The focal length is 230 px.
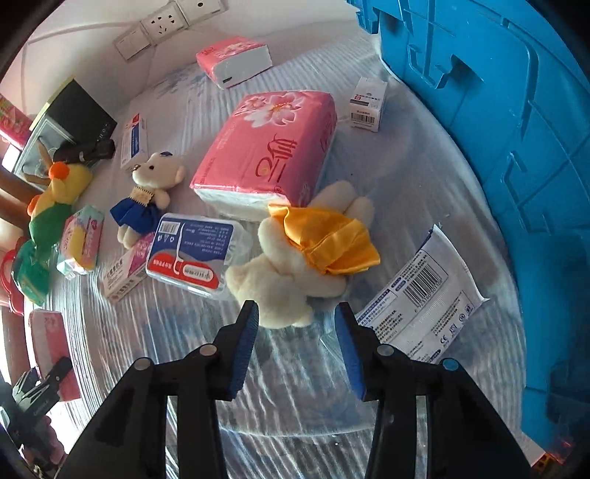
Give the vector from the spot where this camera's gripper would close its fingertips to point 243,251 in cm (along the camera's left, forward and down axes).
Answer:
(3.6, 2.8, -3.5)

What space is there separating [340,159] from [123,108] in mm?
536

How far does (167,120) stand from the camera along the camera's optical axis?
0.835 ft

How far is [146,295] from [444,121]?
1.054 ft

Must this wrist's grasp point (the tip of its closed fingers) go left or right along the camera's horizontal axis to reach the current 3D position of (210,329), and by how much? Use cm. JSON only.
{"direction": "left", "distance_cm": 6.4}

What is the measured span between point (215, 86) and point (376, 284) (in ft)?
1.081

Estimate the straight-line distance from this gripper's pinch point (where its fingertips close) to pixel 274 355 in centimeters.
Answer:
4.0

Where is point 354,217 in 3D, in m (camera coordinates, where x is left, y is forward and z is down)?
(-0.039, 0.139, -0.021)

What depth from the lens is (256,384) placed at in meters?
0.138

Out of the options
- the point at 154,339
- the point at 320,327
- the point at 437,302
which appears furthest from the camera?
the point at 154,339

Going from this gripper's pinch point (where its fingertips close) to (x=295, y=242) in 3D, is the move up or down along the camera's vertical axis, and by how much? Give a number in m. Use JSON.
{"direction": "up", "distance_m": 0.041}

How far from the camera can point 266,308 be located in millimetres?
121

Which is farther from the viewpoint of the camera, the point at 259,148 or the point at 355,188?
the point at 355,188

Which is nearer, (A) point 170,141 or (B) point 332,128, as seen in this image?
(B) point 332,128

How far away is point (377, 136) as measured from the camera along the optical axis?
16.8 centimetres

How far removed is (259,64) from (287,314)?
0.300m

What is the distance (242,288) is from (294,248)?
37 mm

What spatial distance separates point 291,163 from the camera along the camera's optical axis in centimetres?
12.7

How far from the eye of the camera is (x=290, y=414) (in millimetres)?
127

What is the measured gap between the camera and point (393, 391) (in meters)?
0.054

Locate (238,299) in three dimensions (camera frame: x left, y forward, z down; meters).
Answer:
(0.032, 0.127, 0.029)

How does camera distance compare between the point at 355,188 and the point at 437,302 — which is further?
the point at 355,188

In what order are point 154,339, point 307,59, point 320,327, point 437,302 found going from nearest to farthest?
point 437,302, point 320,327, point 154,339, point 307,59

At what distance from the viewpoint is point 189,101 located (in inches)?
10.09

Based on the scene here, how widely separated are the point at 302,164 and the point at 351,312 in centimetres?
8.9

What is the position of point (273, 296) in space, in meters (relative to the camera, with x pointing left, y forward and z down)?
(0.011, 0.122, 0.025)

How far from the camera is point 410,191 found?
0.492ft
